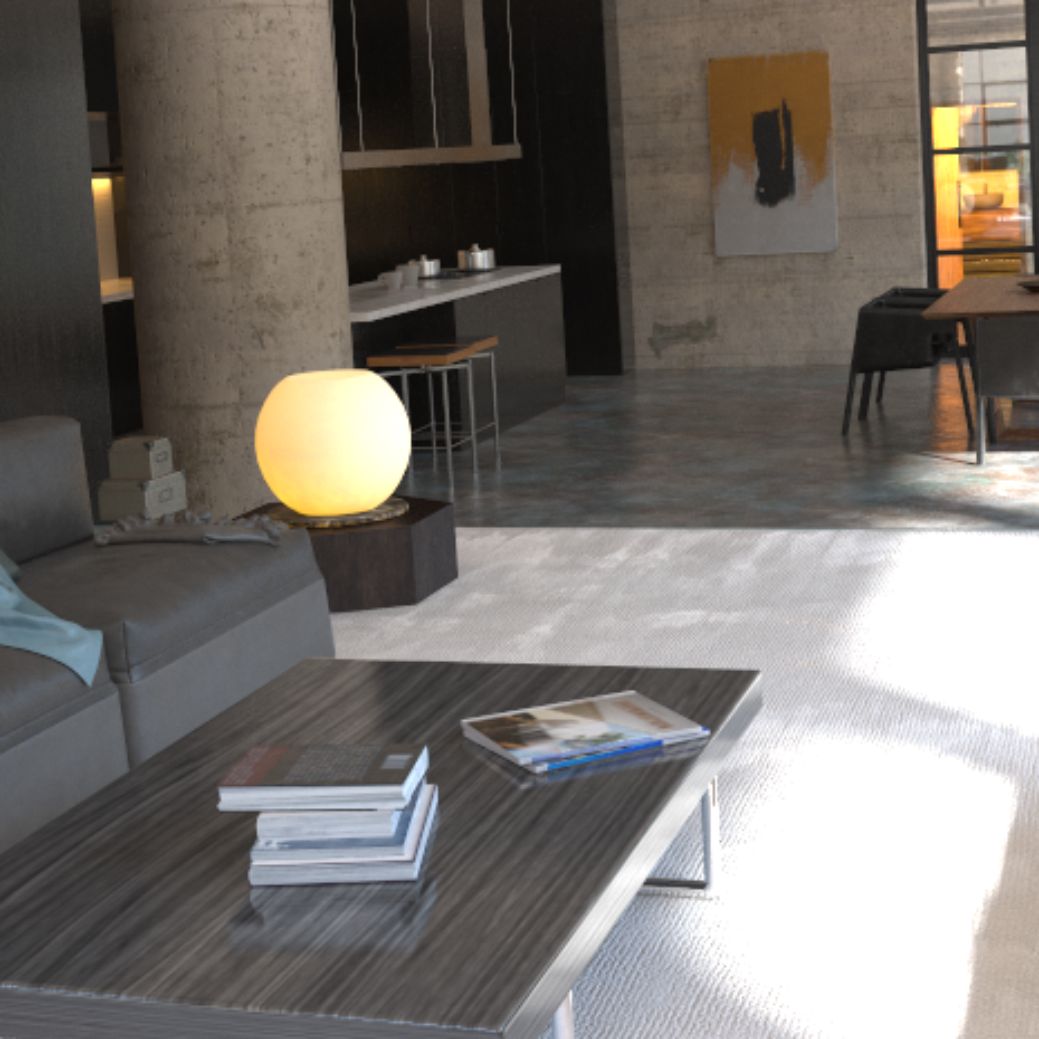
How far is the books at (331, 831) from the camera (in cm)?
280.1
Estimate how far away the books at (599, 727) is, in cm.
323.9
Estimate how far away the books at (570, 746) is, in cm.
323.8
